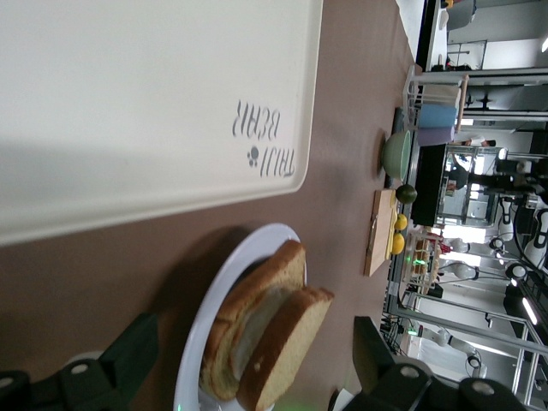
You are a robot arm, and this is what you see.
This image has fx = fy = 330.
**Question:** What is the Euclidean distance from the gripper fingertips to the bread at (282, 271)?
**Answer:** 146 mm.

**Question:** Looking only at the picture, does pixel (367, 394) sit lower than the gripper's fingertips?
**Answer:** Yes.

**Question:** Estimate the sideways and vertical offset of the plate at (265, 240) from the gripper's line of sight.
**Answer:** Right: 0 mm, up: 23 mm.

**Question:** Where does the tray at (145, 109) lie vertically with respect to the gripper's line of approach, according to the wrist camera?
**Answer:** Up: 119 mm.

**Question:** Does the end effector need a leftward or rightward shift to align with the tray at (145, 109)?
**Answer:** Left.

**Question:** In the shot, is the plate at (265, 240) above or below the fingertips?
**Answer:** Above.

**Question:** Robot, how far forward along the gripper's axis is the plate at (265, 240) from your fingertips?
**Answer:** 133 mm.

